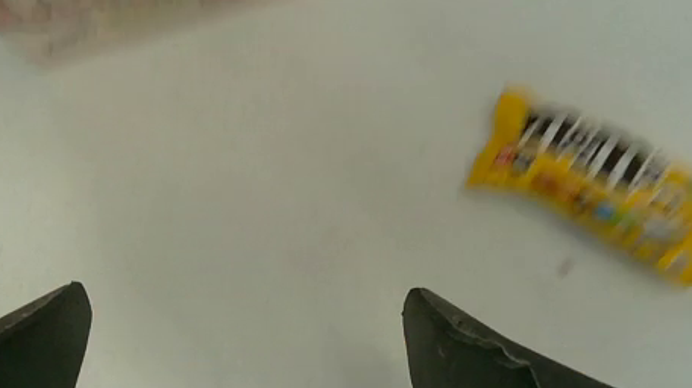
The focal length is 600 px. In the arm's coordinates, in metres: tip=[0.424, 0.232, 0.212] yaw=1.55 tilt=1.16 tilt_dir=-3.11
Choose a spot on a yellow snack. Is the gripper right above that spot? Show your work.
Yellow snack: at (669, 214)
Spot straight below the gripper: (305, 354)
Error right in the image ≈ 0.189 m
Error up in the image ≈ 0.066 m
Image right, in the arm's axes = (cos(yaw), sin(yaw)) = (cos(1.55), sin(1.55)) = (0.021, 1.000)
Image up, in the arm's axes = (-sin(yaw), cos(yaw)) = (-1.000, 0.021)
Move = error right × image right + error up × image up = 0.189 × (0.021, 1.000) + 0.066 × (-1.000, 0.021) = (-0.062, 0.190) m
Goal = tip + move = (0.424, 0.232) + (-0.062, 0.190) = (0.362, 0.422) m
Distance to move = √((-0.062)² + 0.190²) = 0.200 m
Lined up (within 0.02 m)? 0.200 ≥ 0.02, so no
